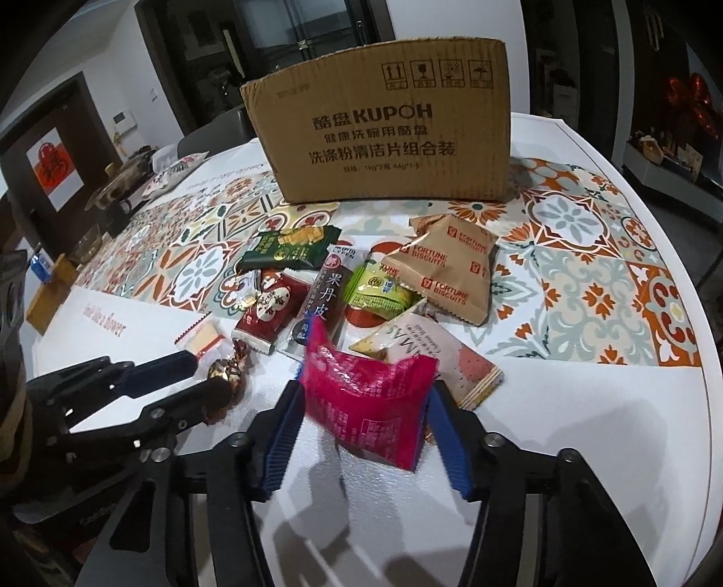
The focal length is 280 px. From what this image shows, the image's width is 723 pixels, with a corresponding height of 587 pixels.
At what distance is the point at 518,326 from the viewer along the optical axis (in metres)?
0.149

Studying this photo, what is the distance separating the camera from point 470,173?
8.10 inches

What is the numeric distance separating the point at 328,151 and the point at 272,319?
16.1 centimetres

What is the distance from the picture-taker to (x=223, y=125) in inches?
28.64

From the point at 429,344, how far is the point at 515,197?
0.194 metres

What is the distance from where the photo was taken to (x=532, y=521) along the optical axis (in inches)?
3.32

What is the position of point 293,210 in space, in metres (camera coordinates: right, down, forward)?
(-0.081, -0.112, 0.288)

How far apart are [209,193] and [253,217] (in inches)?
9.03

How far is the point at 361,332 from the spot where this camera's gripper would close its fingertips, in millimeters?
47

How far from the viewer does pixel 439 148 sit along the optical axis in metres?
0.195

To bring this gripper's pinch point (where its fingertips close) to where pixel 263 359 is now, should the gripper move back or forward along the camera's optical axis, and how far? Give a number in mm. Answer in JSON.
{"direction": "forward", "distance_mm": 45}

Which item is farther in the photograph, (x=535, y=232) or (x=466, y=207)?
(x=466, y=207)

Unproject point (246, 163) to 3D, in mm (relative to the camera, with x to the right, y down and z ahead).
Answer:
(-252, -314, 494)

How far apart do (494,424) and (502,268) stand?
0.355 ft

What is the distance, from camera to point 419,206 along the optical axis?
241mm

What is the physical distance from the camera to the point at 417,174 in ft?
0.733

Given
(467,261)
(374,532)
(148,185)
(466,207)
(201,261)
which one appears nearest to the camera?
(374,532)

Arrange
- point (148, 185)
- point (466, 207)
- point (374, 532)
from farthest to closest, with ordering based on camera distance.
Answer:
point (148, 185)
point (466, 207)
point (374, 532)

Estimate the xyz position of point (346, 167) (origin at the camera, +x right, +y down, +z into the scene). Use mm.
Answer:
(-17, -133, 235)

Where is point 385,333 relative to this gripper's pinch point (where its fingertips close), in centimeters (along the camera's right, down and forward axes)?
(0.8, -2.6, 0.6)

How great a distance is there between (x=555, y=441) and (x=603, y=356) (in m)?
0.063

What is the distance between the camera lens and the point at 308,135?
21.2 centimetres

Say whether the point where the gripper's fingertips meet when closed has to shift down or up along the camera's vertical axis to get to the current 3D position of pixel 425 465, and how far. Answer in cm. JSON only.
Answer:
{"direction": "down", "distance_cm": 3.7}

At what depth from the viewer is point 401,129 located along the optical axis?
7.44 inches

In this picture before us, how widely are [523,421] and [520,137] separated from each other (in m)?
0.423

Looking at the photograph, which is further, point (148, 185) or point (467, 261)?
point (148, 185)

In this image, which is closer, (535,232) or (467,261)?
(467,261)
